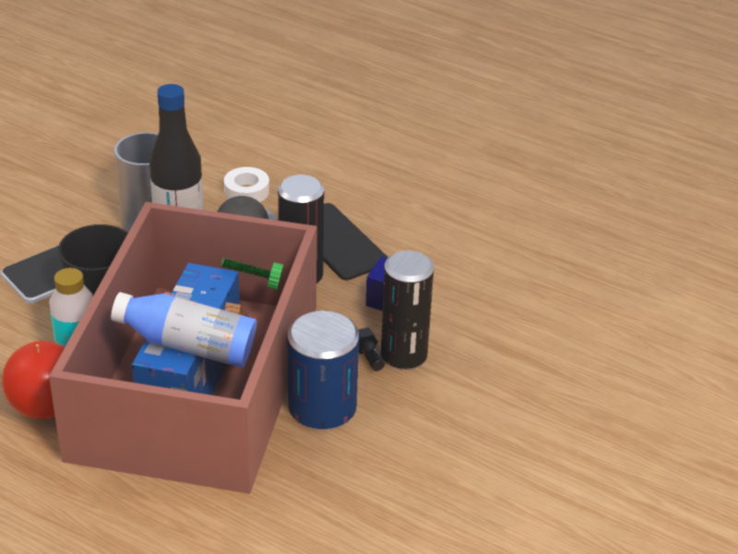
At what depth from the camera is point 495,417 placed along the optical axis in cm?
154.1

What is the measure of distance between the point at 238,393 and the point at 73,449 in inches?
7.62

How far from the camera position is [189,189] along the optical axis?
1660mm

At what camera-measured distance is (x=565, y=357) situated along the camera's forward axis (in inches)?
63.77

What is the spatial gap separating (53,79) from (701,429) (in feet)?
3.489

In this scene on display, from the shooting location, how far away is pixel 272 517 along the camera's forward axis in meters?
1.421

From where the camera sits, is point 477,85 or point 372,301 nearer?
point 372,301

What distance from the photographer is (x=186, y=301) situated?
1.455 m

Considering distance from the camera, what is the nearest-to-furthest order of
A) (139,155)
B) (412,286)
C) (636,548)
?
(636,548), (412,286), (139,155)

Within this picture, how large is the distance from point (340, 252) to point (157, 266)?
0.227m

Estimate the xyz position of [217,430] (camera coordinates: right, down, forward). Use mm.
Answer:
(-148, 150, 1397)

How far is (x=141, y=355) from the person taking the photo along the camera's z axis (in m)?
1.459

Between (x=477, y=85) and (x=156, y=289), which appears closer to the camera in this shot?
(x=156, y=289)

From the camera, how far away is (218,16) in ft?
7.278

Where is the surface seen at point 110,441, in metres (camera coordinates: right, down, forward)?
(-0.261, 0.166, 1.437)

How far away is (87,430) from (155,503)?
10.0 cm

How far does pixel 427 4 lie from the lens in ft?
7.444
